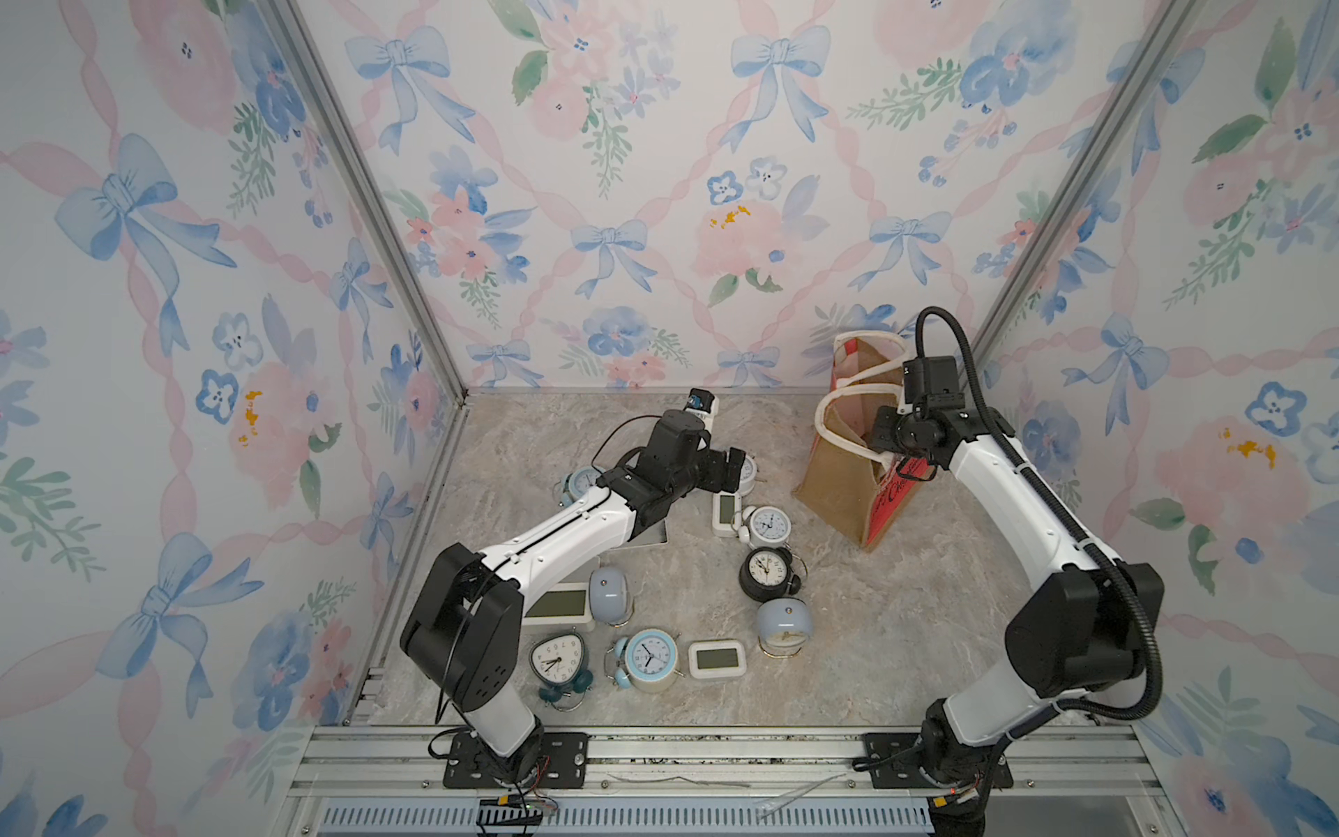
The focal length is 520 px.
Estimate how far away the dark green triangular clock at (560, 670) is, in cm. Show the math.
Actual size: about 12.0 cm
Edges: (555, 631), (566, 709)
Size in pixels = sqrt((566 - 555)^2 + (709 - 631)^2) = 79 px
Depth = focal length * actual size / size in pixels = 520 * 12.0 / 79 = 79.0 cm
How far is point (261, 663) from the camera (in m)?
0.676
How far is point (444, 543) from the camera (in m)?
0.989
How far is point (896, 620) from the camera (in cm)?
89.9
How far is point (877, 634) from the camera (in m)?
0.881
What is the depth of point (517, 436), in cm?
115.7
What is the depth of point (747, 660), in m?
0.838
